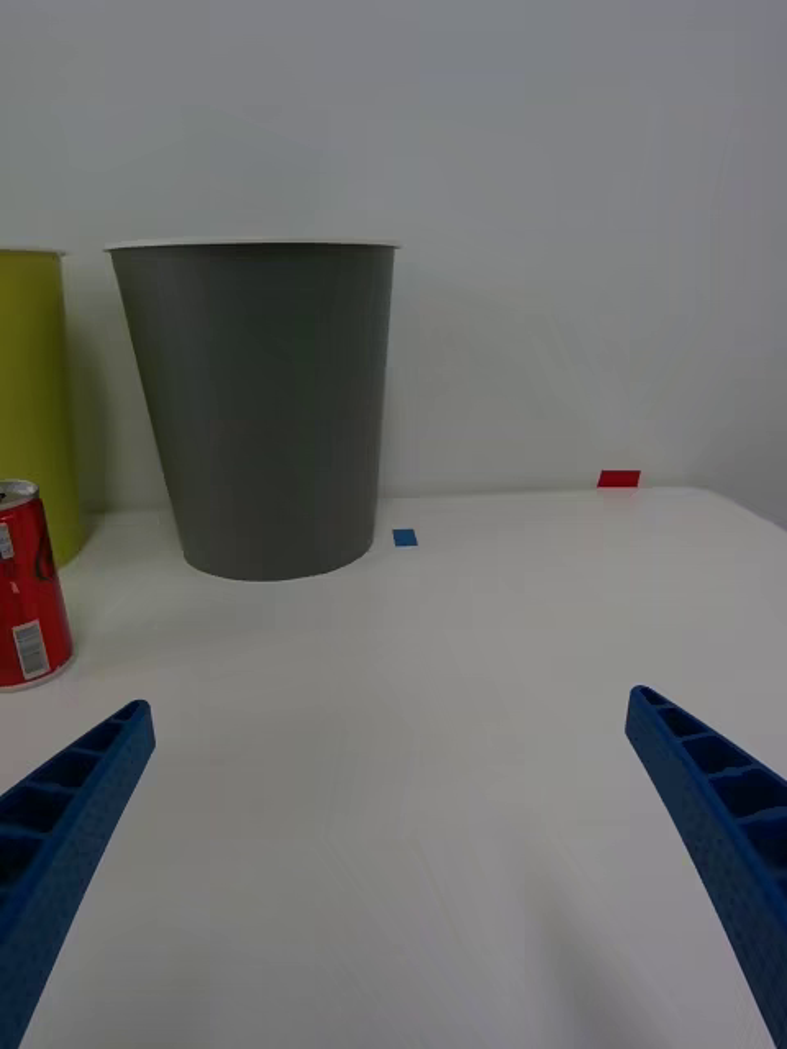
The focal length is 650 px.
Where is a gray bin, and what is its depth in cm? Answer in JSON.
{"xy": [259, 410], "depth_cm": 41.6}
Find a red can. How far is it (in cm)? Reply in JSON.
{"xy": [30, 589], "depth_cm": 33.2}
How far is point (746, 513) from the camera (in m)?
0.603
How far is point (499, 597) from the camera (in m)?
0.448
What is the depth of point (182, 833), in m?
0.258
